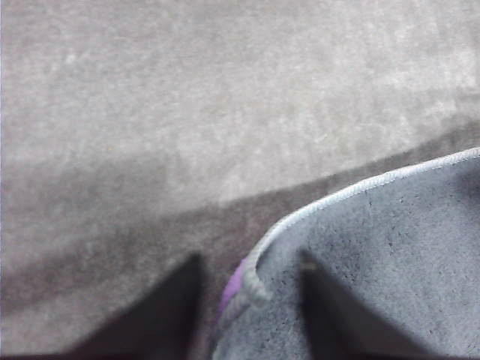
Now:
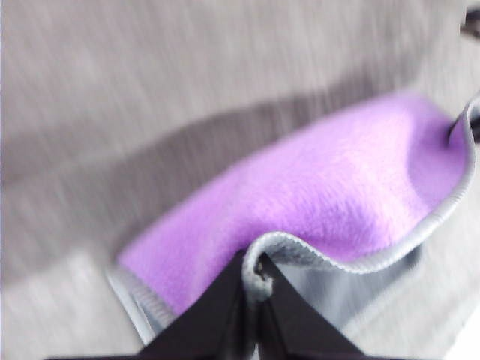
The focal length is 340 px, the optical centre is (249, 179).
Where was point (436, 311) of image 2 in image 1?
out of view
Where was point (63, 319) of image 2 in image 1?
out of view
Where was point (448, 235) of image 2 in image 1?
out of view
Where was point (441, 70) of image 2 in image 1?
out of view
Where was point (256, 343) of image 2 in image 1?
on the gripper
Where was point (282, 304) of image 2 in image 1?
on the gripper
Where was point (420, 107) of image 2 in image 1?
out of view
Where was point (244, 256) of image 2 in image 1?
on the gripper
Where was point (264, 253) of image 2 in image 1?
on the gripper
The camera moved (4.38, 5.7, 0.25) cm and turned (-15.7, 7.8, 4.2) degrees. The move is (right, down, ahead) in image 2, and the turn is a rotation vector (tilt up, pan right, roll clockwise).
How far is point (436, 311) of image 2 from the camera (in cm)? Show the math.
Match in image 1: out of view, so can't triangulate
Depth by eye ≈ 33.1 cm
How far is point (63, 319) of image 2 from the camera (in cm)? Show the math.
Match in image 1: out of view, so can't triangulate
Depth by eye ≈ 14.0 cm
